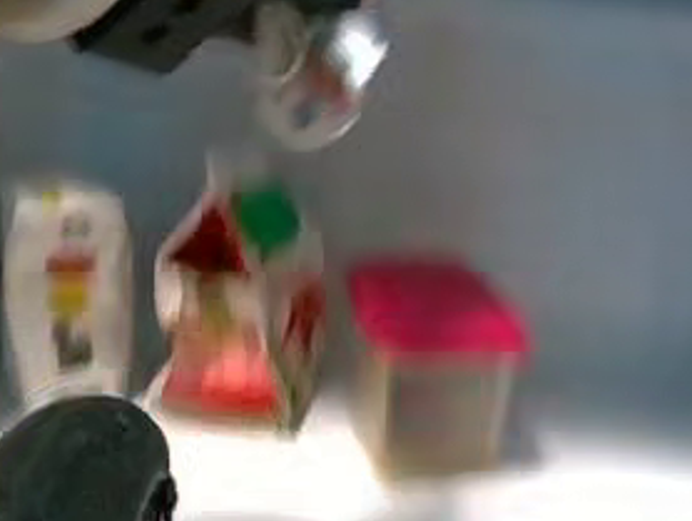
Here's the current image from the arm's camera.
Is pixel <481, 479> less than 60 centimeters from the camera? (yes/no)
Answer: Yes.
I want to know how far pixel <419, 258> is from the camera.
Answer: 45.9 centimeters.
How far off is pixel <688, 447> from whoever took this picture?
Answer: 44.3 centimeters.
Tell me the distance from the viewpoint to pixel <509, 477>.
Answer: 41.5 centimeters.
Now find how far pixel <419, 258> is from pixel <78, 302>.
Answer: 14.9 centimeters.
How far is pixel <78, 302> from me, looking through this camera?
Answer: 41.6 centimeters.
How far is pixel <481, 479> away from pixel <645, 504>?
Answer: 6.9 centimeters.
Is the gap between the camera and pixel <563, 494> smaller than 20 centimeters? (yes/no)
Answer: No.
